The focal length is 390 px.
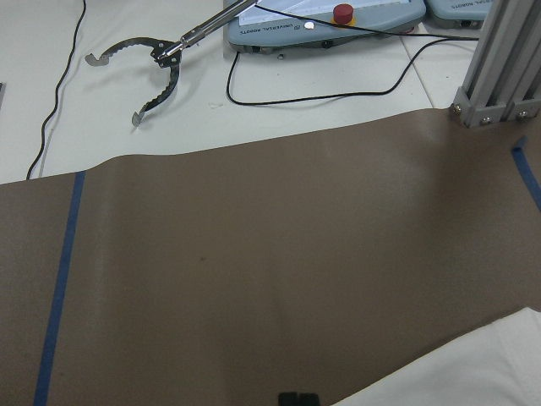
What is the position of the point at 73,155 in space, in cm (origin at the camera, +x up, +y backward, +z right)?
(7.0, -54.7, -27.5)

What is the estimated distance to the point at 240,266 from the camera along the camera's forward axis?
1.033 ft

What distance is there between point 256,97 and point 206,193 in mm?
255

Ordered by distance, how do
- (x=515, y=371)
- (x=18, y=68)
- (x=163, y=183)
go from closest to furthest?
(x=515, y=371) → (x=163, y=183) → (x=18, y=68)

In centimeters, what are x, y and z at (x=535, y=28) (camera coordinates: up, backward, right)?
(12.5, -27.6, 18.7)

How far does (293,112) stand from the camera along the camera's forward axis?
54.3 cm

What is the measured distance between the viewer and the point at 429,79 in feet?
1.790

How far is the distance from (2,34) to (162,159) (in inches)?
23.62

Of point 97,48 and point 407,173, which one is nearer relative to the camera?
point 407,173

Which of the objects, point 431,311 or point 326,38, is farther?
point 326,38

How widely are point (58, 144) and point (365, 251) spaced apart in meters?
0.472

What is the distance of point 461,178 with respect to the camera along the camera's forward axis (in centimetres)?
33.3

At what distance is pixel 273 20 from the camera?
597 mm

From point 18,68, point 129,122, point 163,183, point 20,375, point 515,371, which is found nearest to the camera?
point 515,371

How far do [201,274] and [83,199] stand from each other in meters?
0.146

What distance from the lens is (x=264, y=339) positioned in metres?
0.283

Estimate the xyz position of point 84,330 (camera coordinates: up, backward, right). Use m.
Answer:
(-0.096, -0.303, -0.143)

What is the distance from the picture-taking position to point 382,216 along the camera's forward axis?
32.3cm

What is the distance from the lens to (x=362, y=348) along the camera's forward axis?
0.271m

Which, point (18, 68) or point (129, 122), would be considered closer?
point (129, 122)

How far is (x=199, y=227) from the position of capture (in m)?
0.339

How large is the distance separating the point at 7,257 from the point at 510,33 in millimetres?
444

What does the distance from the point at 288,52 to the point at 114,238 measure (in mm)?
408
